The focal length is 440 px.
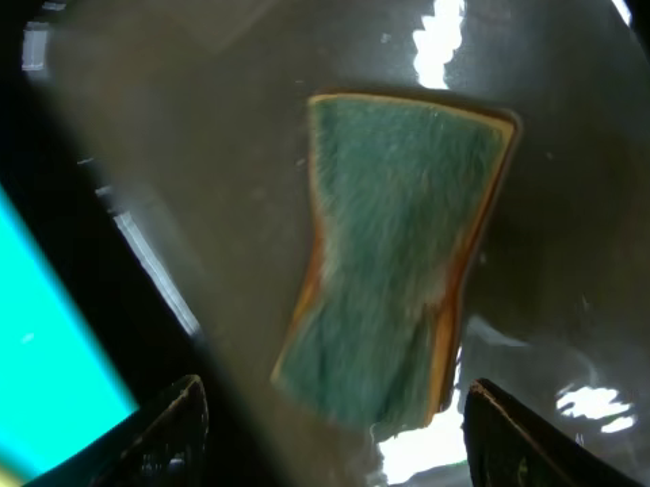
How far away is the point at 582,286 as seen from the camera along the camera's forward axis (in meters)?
0.127

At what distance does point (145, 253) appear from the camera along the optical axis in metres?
0.166

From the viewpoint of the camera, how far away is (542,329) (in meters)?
0.133

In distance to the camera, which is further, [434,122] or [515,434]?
[434,122]

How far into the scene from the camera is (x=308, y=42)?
0.135m

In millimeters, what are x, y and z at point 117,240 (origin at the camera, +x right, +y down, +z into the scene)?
(-78, -1, 165)

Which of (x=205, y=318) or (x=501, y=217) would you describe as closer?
(x=501, y=217)

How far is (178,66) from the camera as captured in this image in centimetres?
14.8

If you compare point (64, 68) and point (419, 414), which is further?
point (64, 68)

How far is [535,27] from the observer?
118mm

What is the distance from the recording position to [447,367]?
130 mm

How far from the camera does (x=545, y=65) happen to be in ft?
0.389

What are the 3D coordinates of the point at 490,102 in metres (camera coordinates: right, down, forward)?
(0.047, -0.040, 0.124)

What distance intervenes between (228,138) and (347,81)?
1.74 inches

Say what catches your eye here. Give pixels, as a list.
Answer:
- sponge (398, 250)

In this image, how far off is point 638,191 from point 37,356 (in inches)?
9.45
